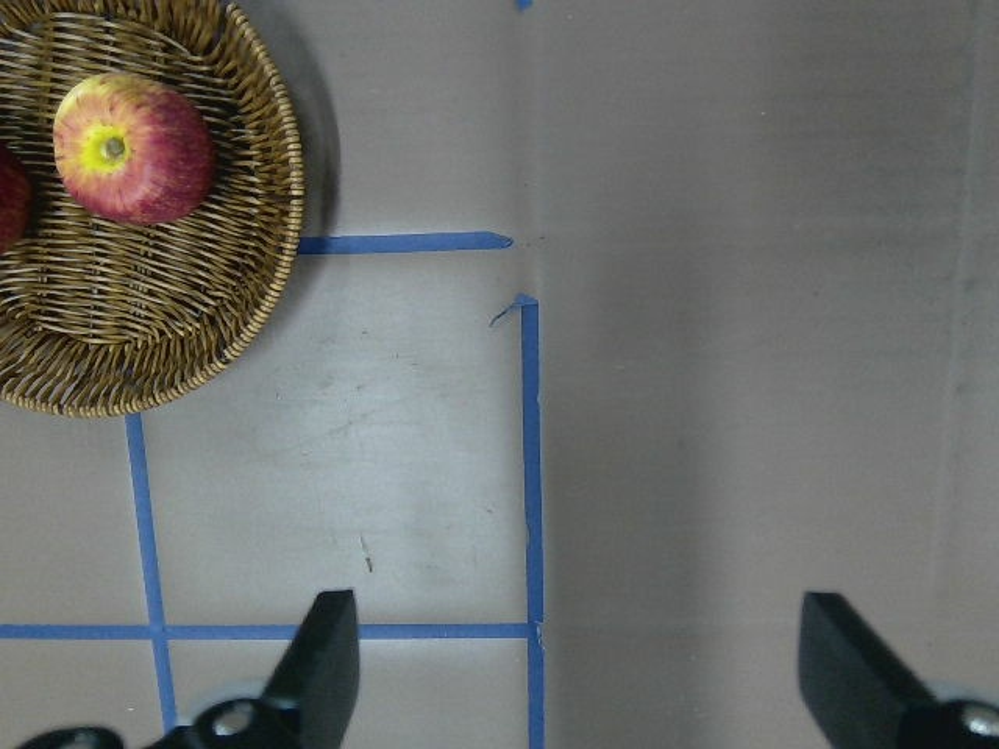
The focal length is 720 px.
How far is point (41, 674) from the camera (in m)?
0.447
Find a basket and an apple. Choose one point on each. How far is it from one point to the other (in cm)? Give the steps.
Basket: pixel (122, 315), depth ~ 40.0 cm
Apple: pixel (133, 147), depth ~ 32.9 cm
Gap across the image ~ 8.3 cm
Depth gap = 40.0 - 32.9 = 7.1 cm
Distance = sqrt(gap across the image**2 + depth gap**2) = sqrt(8.3**2 + 7.1**2) = 10.9 cm
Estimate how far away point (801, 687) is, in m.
0.145
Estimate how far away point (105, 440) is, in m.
0.420
